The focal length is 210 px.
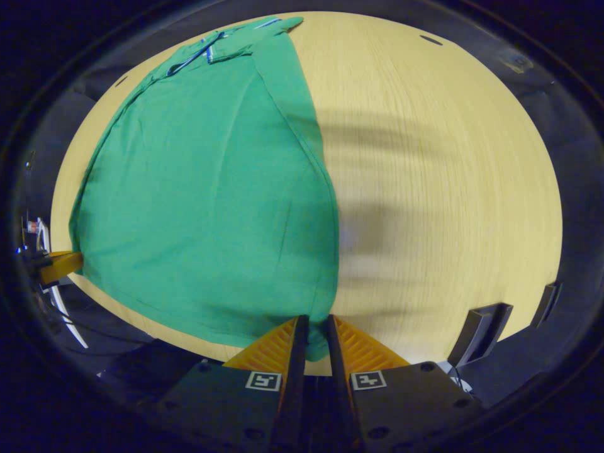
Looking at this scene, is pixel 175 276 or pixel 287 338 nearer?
pixel 287 338

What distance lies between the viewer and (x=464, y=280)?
116mm

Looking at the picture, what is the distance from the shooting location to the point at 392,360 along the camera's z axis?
6.9 cm

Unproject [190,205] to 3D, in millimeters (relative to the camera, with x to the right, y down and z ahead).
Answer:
(-86, -19, 139)

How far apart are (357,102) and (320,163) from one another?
0.078 m

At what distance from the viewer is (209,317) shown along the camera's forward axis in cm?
13.5

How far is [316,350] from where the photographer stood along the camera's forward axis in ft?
0.402

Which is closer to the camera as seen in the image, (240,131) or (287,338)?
(287,338)

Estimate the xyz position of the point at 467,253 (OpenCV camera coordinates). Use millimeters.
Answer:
(129, 23, 118)

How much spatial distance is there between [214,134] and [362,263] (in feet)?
0.529

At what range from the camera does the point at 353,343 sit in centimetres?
9.0

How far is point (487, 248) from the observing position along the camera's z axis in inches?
4.53

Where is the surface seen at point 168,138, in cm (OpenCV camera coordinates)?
(-13.0, -9.7, 14.5)

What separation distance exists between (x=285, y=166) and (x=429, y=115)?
142 mm

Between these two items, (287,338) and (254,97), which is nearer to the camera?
(287,338)

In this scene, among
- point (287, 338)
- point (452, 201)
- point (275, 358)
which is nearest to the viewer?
point (275, 358)

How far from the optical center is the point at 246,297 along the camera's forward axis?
13.2 cm

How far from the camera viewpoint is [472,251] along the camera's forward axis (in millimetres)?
117

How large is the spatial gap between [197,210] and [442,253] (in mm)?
186

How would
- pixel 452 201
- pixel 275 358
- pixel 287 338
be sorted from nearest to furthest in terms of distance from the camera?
pixel 275 358, pixel 287 338, pixel 452 201

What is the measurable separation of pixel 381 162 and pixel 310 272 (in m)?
0.101

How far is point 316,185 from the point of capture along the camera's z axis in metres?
0.132

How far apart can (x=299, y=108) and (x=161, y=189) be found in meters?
0.139
